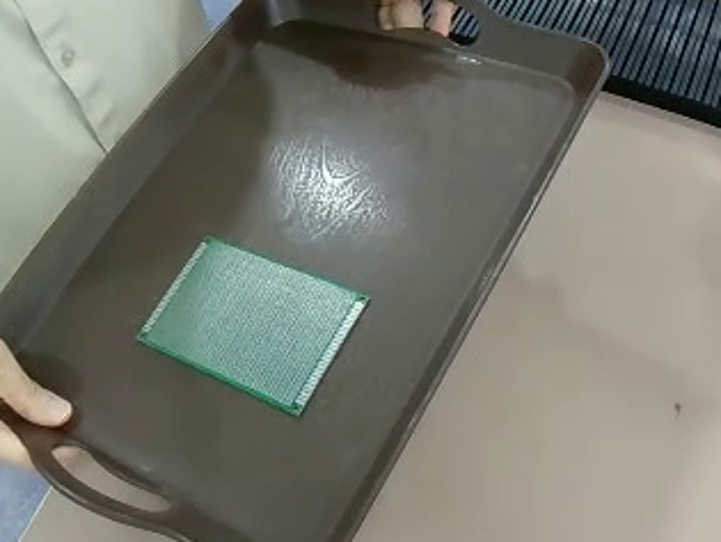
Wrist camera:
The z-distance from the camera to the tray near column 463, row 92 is 0.553 metres.
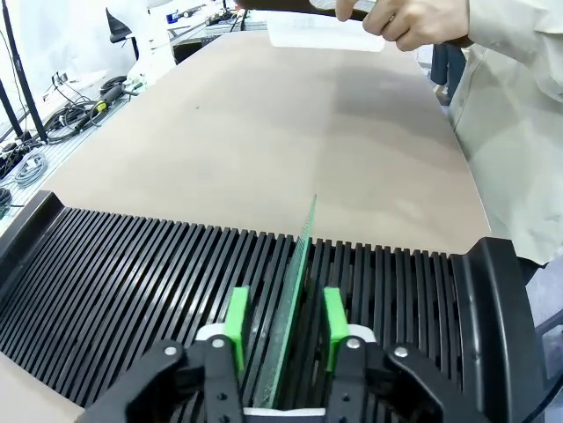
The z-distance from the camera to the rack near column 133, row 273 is 0.240 metres.
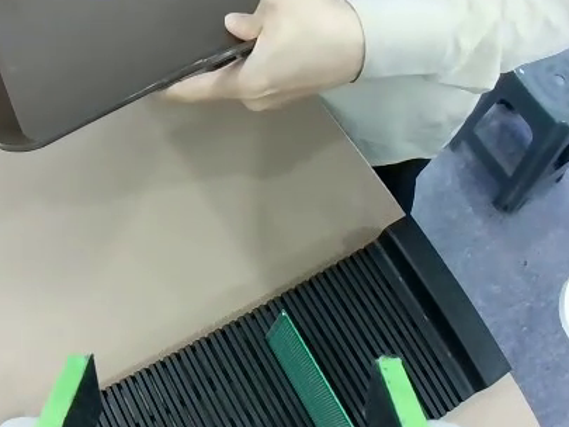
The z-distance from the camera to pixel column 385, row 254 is 0.488 metres.
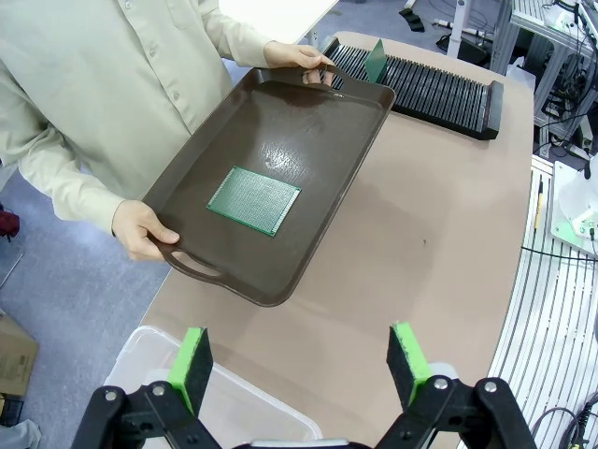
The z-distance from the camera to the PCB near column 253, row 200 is 0.494 metres.
